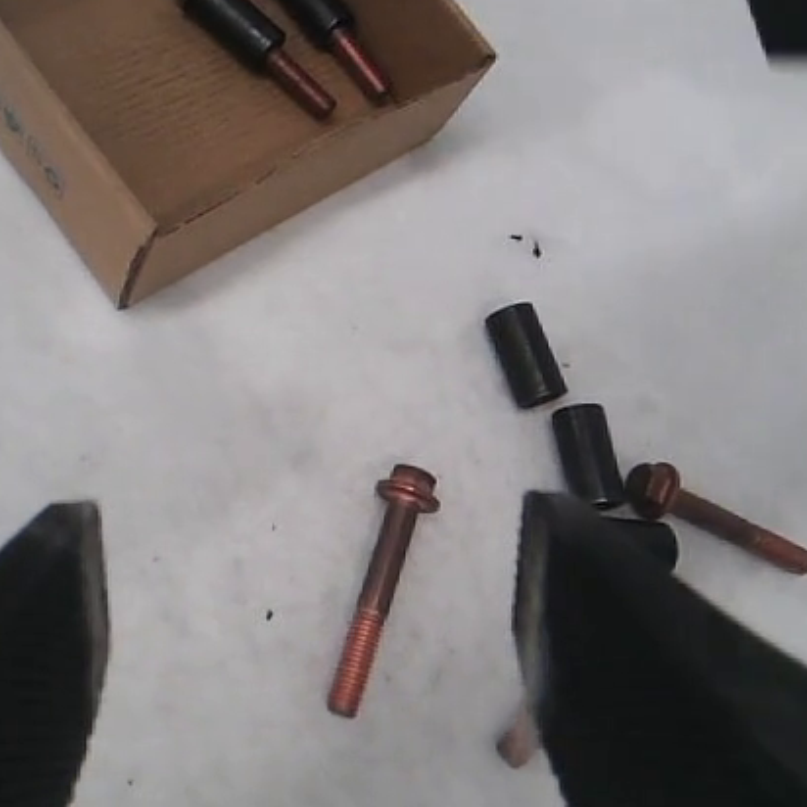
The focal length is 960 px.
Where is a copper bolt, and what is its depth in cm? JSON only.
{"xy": [406, 490], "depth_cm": 29.6}
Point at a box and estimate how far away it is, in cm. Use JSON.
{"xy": [163, 155], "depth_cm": 33.0}
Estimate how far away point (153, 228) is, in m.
0.257
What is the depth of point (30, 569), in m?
0.097
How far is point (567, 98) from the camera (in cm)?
40.9
